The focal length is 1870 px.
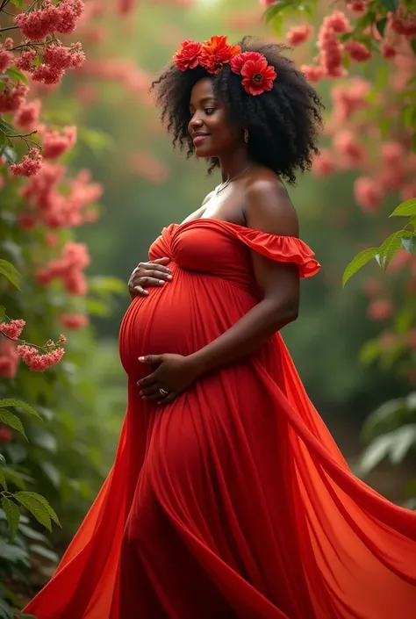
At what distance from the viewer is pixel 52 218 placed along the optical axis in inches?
384

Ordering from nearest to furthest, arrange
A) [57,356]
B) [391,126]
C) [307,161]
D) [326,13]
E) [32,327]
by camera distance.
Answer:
[57,356]
[307,161]
[32,327]
[391,126]
[326,13]

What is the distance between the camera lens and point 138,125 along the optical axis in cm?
2384

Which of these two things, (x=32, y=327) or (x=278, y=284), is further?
(x=32, y=327)

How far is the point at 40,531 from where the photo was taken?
33.5 ft

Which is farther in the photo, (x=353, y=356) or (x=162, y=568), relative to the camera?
(x=353, y=356)

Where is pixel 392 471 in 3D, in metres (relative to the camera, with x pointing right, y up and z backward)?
(1.60, -1.40, -16.23)

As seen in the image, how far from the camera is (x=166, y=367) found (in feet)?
20.4

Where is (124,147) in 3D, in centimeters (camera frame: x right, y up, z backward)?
(-107, 206, -2378)

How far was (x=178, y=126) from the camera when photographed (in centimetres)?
741

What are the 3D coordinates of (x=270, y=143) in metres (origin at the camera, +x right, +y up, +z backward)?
(0.22, 0.59, -6.68)

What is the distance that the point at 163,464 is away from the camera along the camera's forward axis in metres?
6.09

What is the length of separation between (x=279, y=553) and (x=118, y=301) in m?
19.9

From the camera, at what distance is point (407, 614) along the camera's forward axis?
6395mm

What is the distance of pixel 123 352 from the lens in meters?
6.58

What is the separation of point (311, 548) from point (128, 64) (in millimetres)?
13961

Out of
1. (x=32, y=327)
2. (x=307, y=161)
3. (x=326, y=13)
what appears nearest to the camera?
(x=307, y=161)

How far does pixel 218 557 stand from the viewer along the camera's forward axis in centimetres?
596

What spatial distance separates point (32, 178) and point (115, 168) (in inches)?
560

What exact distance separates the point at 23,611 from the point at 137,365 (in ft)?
3.24

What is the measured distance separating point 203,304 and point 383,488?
849 cm

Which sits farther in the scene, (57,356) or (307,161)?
(307,161)

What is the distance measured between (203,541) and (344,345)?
1364 centimetres
